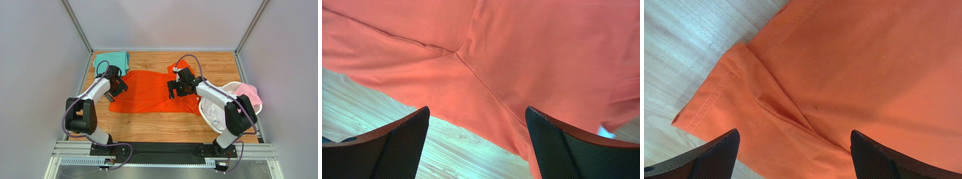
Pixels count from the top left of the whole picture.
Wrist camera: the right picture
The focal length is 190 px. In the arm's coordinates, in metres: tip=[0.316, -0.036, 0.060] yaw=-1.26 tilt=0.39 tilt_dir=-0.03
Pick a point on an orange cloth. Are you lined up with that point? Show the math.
Orange cloth: pixel (871, 66)
Where the gripper would land: (788, 102)
Gap right in the picture ≈ 0.081 m
Gap up in the picture ≈ 0.035 m
Picture right, in the arm's axes = (cos(yaw), sin(yaw)) = (cos(-1.26), sin(-1.26)) = (0.306, -0.952)
Picture up, in the arm's axes = (-sin(yaw), cos(yaw)) = (0.952, 0.306)
Move = gap right · picture right + gap up · picture up = 0.081 · (0.306, -0.952) + 0.035 · (0.952, 0.306) = (0.058, -0.066) m
New position = tip + move = (0.316, -0.036) + (0.058, -0.066) = (0.374, -0.102) m
Distance to move = √(0.058² + (-0.066)²) = 0.088 m
Lined up (within 0.02 m)? 0.088 ≥ 0.02, so no
